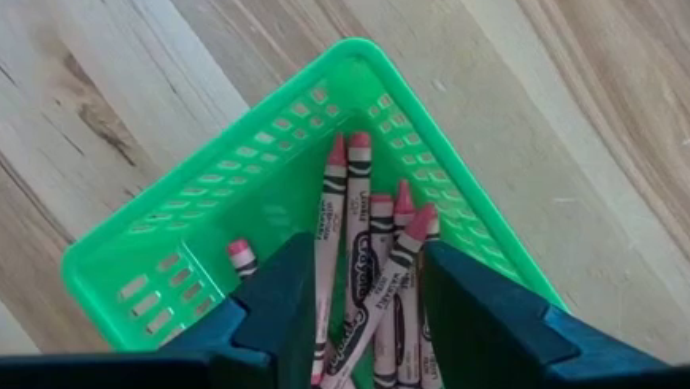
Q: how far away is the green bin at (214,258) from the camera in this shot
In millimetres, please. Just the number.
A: 203
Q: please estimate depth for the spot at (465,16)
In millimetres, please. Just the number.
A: 191
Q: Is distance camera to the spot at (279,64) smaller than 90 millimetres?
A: No.
